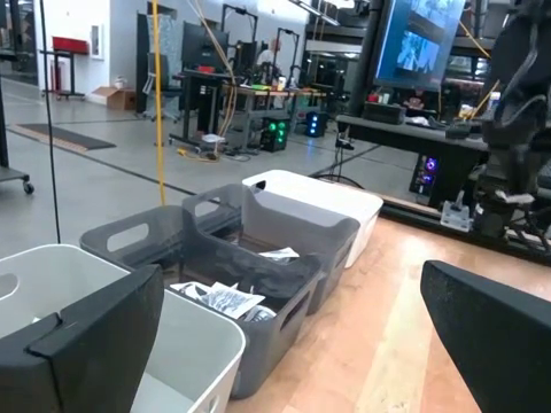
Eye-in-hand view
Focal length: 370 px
> What distance is there between the bins @ [269, 352] and pixel [286, 113]?
About 12.6 ft, straight-line.
> Out of pixel [320, 64] and the bins @ [269, 352], which is closer in?
It's the bins @ [269, 352].
> Work out how far pixel [312, 243] is from pixel [320, 64].
The distance is about 14.1 ft.
> How far away does pixel [105, 93] sit from the point where this was shot?
I'd estimate 14.9 ft.
> What's the depth of pixel [312, 243] in this frame?
Pixel [312, 243] sits about 1.6 ft away.
> Estimate depth: pixel [286, 113].
Pixel [286, 113] sits about 12.9 ft away.
